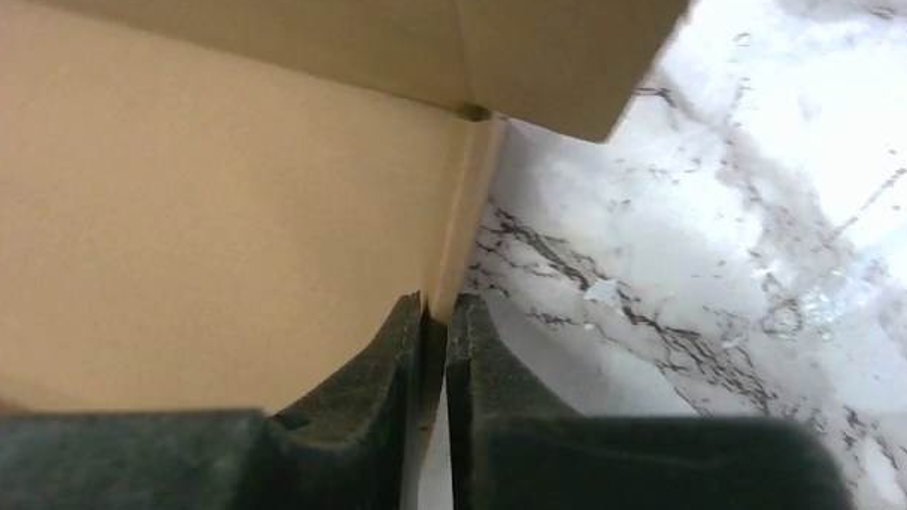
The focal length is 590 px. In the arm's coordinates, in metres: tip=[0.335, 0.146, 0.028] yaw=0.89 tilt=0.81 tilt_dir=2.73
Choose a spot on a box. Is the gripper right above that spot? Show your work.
Box: pixel (257, 76)
Where the gripper would land: (455, 292)
Gap right in the image ~ -0.057 m
Gap up in the image ~ 0.061 m
Image right, in the arm's axes = (cos(yaw), sin(yaw)) = (cos(0.89), sin(0.89)) = (0.629, 0.777)
Image up, in the arm's axes = (-sin(yaw), cos(yaw)) = (-0.777, 0.629)
Move = gap right * image right + gap up * image up = -0.057 * (0.629, 0.777) + 0.061 * (-0.777, 0.629) = (-0.083, -0.006) m
New position = tip + move = (0.335, 0.146) + (-0.083, -0.006) = (0.252, 0.140) m
Length of the move = sqrt((-0.083)**2 + (-0.006)**2) = 0.083 m
Lined up (within 0.02 m)? 0.083 >= 0.02, so no
